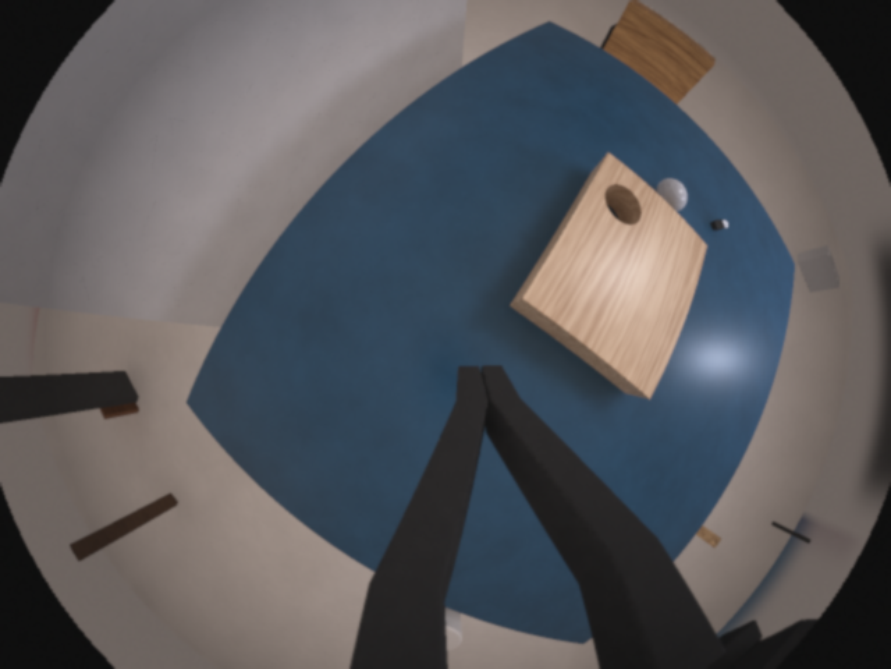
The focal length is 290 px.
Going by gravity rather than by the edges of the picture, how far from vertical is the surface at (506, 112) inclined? 90°.
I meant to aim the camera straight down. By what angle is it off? 2°.
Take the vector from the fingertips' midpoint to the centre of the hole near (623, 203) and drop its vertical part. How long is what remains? 8.8 inches.
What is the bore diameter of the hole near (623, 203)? 1.8 inches.
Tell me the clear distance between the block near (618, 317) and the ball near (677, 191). 0.9 inches.
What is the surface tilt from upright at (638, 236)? 90°.
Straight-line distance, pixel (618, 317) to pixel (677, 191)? 7.6 inches.
